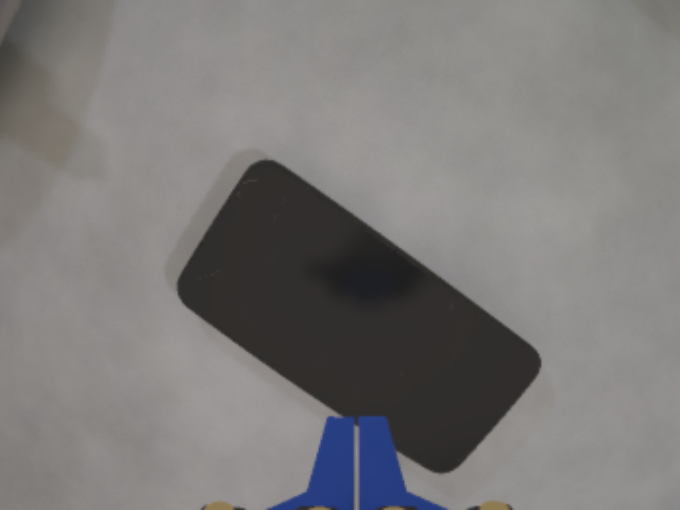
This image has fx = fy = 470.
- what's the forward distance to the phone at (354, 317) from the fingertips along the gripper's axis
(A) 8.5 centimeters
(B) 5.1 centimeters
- (A)
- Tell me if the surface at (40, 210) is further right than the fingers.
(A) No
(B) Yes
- (A)
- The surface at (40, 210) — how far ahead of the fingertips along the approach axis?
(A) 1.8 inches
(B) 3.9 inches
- (B)
